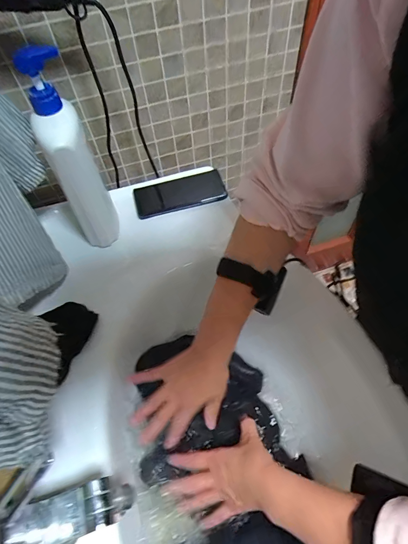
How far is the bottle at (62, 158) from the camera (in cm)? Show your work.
Edges: (28, 46), (102, 248)
True size ≈ 30.7 cm
Apparent size = sqrt((102 - 28)^2 + (248 - 46)^2) = 215 px
Focal length ≈ 340 px
Distance from the camera = focal length * true size / apparent size = 340 * 30.7 / 215 = 48.5 cm
